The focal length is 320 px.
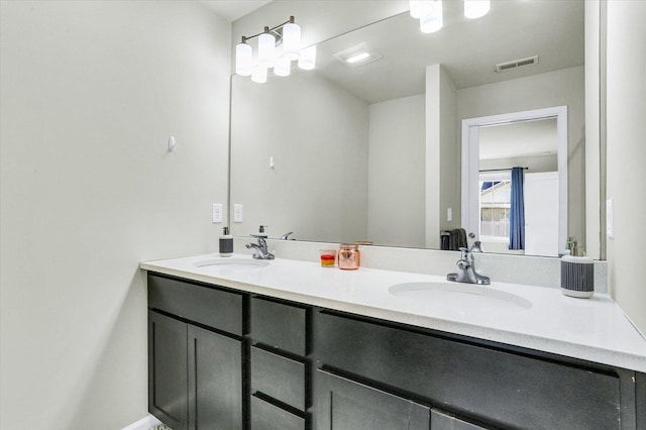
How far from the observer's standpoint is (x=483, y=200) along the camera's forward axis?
132 cm

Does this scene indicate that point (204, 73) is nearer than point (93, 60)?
No

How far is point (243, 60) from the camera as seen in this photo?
80.9 inches

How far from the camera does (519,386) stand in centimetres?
70

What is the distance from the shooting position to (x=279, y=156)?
2029 millimetres

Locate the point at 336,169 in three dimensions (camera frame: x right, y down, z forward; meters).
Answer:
(0.08, -0.25, 1.74)

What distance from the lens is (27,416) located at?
1316 mm

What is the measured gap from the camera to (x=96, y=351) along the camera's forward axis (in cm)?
153

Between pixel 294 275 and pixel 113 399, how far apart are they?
1151 mm

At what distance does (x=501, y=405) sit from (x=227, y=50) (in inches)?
95.0

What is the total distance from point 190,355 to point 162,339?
0.28m

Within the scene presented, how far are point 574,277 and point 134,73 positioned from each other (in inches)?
83.7

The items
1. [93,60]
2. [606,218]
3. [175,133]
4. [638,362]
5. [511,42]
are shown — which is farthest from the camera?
[175,133]

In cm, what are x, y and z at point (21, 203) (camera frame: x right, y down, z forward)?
(-124, -5, 130)

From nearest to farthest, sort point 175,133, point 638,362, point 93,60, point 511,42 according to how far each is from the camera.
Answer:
point 638,362 < point 511,42 < point 93,60 < point 175,133

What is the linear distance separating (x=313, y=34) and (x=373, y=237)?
4.02 feet

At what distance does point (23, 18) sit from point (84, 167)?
62 centimetres

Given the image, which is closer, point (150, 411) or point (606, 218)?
point (606, 218)

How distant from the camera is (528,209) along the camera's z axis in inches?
48.5

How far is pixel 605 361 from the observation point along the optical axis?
24.4 inches

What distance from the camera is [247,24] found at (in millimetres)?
2125

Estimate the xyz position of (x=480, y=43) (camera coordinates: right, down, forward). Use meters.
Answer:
(0.67, -0.72, 1.34)

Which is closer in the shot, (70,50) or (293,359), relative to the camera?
(293,359)
